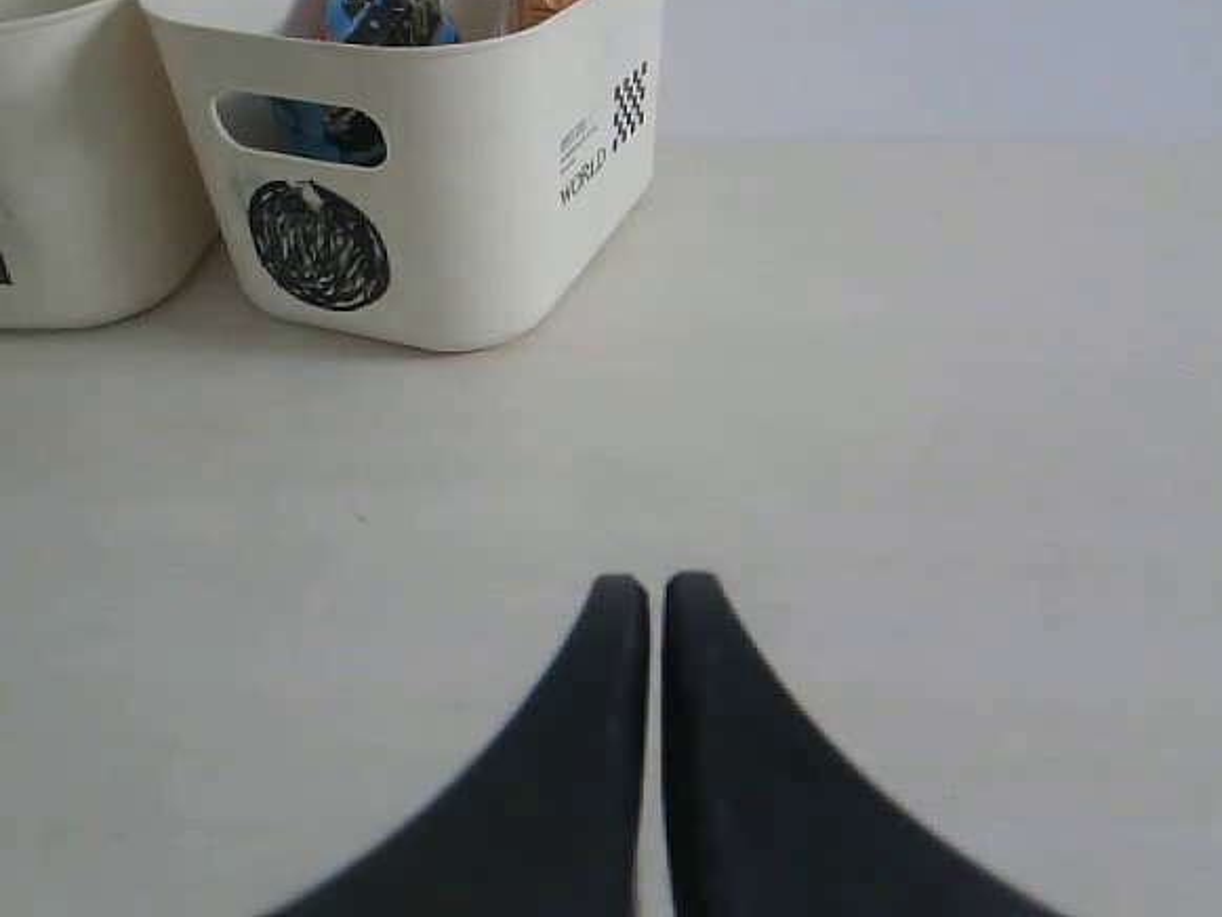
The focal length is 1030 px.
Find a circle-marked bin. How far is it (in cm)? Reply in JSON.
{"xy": [446, 249], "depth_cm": 42.9}
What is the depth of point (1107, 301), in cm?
50.8
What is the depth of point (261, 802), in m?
0.29
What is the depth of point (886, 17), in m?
0.62
